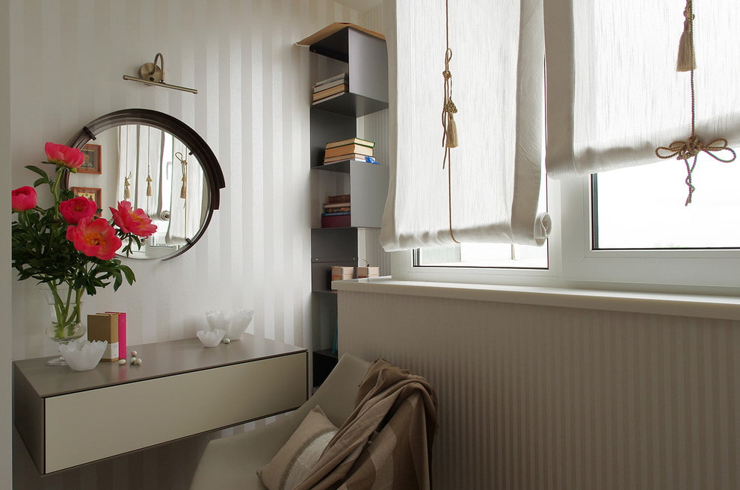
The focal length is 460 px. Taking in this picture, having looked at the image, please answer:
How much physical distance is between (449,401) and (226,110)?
1774 millimetres

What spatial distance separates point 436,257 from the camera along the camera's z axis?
194 centimetres

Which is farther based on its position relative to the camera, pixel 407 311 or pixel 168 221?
pixel 168 221

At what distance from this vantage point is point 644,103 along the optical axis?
1.20 metres

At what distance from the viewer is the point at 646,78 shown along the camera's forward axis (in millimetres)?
1198

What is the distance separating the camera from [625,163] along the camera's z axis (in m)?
1.21

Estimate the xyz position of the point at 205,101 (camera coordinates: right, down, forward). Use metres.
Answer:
(-0.82, -0.71, 2.30)

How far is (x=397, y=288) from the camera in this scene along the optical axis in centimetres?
173

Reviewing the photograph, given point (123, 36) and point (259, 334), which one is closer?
point (123, 36)

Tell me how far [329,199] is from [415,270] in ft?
3.27

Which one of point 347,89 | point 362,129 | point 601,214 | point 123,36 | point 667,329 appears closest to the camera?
point 667,329

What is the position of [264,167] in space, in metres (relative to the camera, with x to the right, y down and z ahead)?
(-0.58, -0.42, 2.53)

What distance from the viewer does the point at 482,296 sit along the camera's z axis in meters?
1.44

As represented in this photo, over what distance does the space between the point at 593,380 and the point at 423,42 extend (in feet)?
4.44

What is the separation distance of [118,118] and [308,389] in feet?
4.75

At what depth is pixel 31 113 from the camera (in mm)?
1832

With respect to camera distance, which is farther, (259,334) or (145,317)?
(259,334)

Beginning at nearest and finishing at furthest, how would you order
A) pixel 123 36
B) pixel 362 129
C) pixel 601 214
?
1. pixel 601 214
2. pixel 123 36
3. pixel 362 129

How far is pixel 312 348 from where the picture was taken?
277 centimetres

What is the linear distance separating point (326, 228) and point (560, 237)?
1494 mm

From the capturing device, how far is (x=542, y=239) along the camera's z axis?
1426 millimetres

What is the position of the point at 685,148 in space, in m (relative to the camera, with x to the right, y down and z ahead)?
(0.75, -0.23, 1.10)

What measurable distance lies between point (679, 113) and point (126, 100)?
82.1 inches
